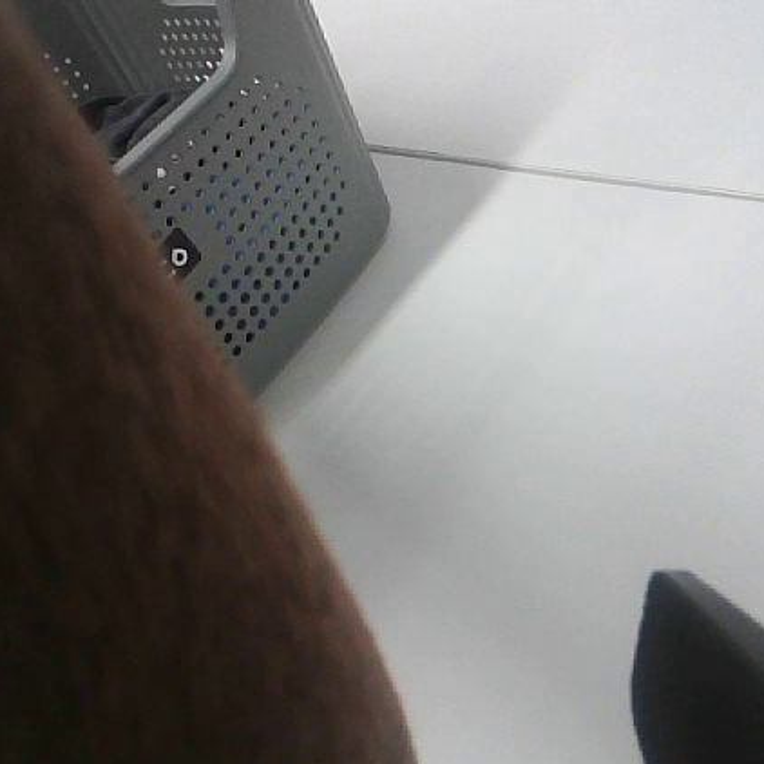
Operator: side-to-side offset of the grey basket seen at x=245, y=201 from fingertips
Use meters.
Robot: left: 0.056 meters
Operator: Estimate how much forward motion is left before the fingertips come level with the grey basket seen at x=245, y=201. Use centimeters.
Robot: 27.0 centimeters
